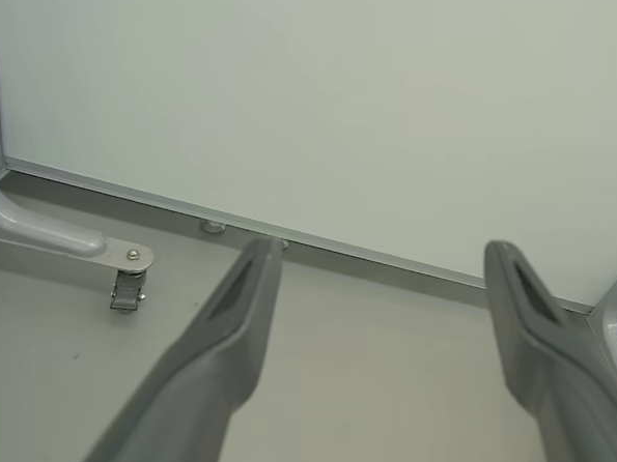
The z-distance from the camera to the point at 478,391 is 719 mm.
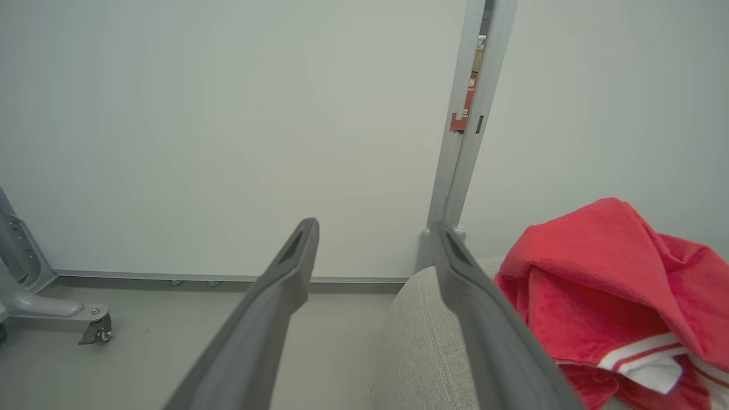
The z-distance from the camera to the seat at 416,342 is 318 mm.
